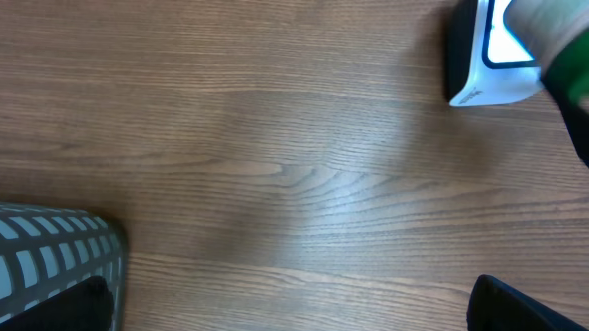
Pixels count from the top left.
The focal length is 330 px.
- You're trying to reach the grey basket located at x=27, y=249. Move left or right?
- The grey basket is positioned to the gripper's left.
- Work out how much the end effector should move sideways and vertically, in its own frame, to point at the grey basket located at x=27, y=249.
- The alignment correction needed for the grey basket located at x=27, y=249 in the gripper frame is 15.5cm left and 5.8cm down.
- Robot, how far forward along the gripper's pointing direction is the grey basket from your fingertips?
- Along the tool axis, the grey basket sits beyond the tool tip by 9.5cm.
